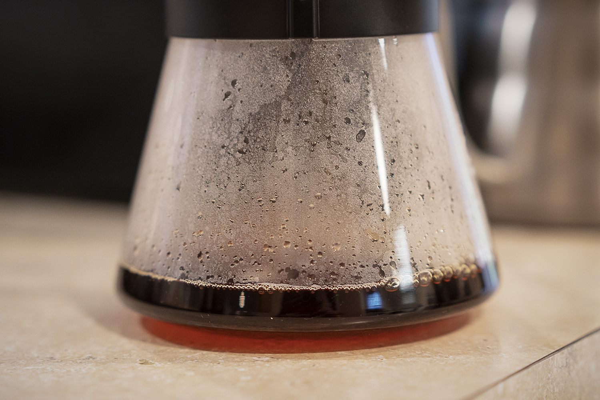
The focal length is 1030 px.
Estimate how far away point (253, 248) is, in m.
0.35
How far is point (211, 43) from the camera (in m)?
0.36
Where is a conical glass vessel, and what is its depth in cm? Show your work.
Location: (305, 189)
Edge pixels: (137, 187), (479, 193)
Span in the image = √((479 - 137)² + (193 - 187)²) = 342 px
True span ≈ 11.7 cm
Depth = focal length · true span / span in the image = 1030 · 11.7 / 342 = 35.2 cm
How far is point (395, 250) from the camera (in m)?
0.35
